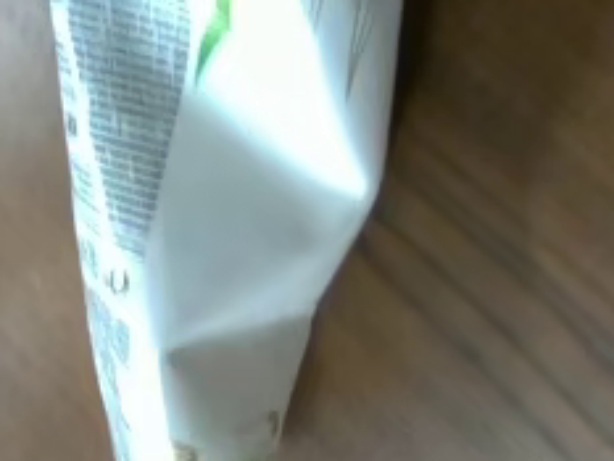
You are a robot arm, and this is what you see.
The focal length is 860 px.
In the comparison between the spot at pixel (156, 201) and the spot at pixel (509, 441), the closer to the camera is the spot at pixel (156, 201).
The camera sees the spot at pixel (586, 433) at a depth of 17.5 cm.
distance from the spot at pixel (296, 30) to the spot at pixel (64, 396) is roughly 17.2 cm
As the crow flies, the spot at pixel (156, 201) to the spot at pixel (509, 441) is 9.6 cm.
